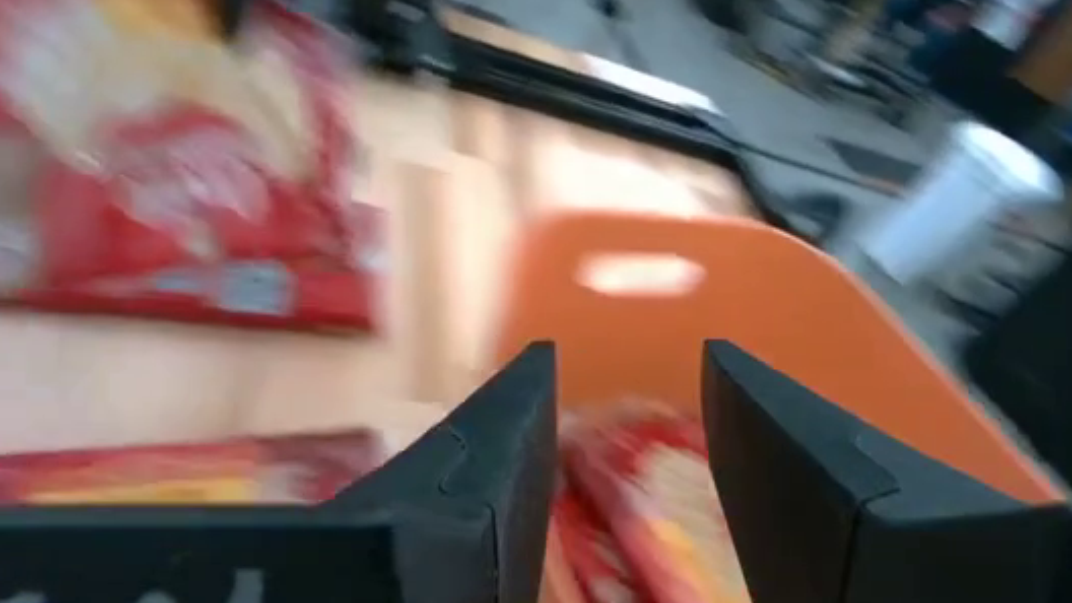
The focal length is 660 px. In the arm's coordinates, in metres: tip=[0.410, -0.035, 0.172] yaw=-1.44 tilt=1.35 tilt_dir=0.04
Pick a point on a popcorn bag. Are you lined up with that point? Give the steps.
Popcorn bag: pixel (72, 220)
Spot straight below the gripper: below the picture
Error right in the picture ≈ -0.172 m
Error up in the picture ≈ 0.140 m
Picture right, in the arm's axes = (cos(yaw), sin(yaw)) = (cos(-1.44), sin(-1.44)) = (0.130, -0.991)
Picture up, in the arm's axes = (-sin(yaw), cos(yaw)) = (0.991, 0.130)
Move = error right · picture right + error up · picture up = -0.172 · (0.130, -0.991) + 0.140 · (0.991, 0.130) = (0.116, 0.189) m
Target = tip + move = (0.410, -0.035) + (0.116, 0.189) = (0.526, 0.154) m
Length of the move = √(0.116² + 0.189²) = 0.222 m
Lined up (within 0.02 m)? 0.222 ≥ 0.02, so no
